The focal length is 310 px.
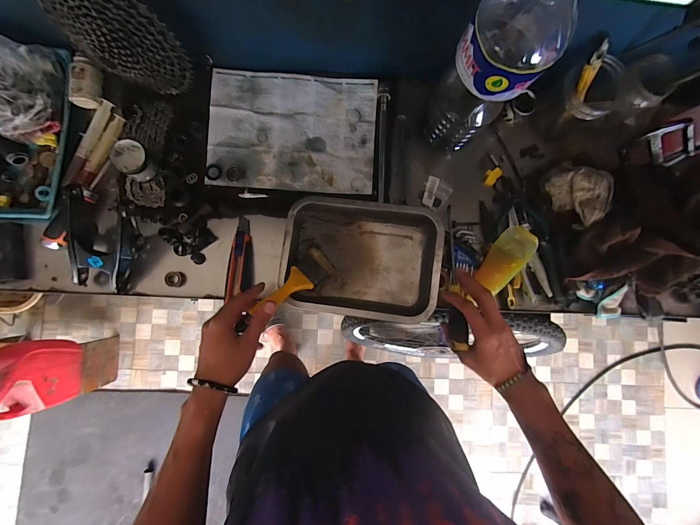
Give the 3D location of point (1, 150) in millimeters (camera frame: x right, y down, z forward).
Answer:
(-593, -191, 529)

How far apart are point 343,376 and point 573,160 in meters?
0.552

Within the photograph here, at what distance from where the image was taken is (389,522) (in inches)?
9.62

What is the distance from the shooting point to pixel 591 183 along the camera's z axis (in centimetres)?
50.9

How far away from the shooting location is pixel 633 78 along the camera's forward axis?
479 mm

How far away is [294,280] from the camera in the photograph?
499mm

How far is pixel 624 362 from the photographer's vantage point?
4.874 ft

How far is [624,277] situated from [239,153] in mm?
708

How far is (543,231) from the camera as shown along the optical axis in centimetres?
55.8

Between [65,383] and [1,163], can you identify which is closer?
[1,163]

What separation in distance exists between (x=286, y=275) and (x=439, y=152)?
14.43 inches

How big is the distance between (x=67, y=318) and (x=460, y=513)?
180.3 cm

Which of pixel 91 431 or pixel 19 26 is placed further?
pixel 91 431

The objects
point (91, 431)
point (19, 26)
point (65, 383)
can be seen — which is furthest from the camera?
point (91, 431)

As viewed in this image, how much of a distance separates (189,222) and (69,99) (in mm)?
285

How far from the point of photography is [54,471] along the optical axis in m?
1.315

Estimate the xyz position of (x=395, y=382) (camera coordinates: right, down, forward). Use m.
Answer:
(0.081, 0.214, 0.555)

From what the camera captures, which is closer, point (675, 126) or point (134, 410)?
point (675, 126)

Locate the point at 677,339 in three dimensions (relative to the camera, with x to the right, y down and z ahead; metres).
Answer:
(1.578, 0.372, 1.506)

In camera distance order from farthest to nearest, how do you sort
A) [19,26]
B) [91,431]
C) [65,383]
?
[91,431] → [65,383] → [19,26]

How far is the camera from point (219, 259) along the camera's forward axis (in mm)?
557

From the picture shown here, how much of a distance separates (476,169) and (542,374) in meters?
1.314

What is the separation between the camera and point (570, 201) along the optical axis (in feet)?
1.802
